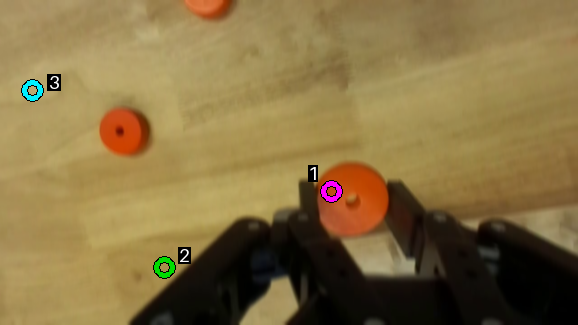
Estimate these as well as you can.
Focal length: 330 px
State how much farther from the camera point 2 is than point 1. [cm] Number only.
12.0
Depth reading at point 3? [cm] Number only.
27.3
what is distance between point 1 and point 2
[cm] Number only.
18.8
